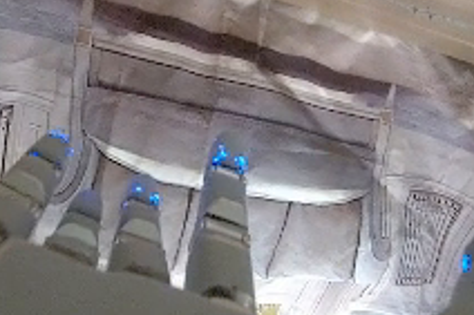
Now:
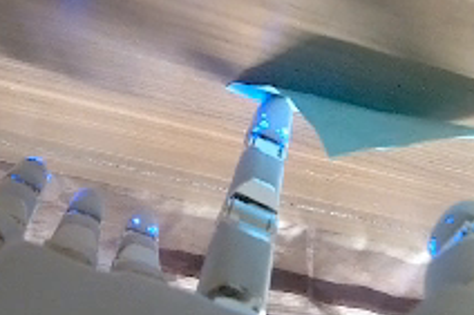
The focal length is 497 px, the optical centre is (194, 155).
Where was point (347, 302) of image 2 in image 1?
[291, 72]
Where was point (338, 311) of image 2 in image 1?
[282, 80]
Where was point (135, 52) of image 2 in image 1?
out of view
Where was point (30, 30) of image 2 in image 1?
out of view
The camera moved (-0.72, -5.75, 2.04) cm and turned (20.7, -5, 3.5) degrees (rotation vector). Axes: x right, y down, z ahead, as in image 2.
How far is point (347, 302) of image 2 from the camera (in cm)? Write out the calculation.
Same point in image 1: (291, 72)
Lens distortion: small, but non-square pixels can throw off triangulation
Depth by eye ~ 80.6 cm
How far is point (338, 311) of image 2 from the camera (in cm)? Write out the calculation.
Same point in image 1: (282, 80)
Lens distortion: small, but non-square pixels can throw off triangulation
Depth by eye ~ 79.8 cm
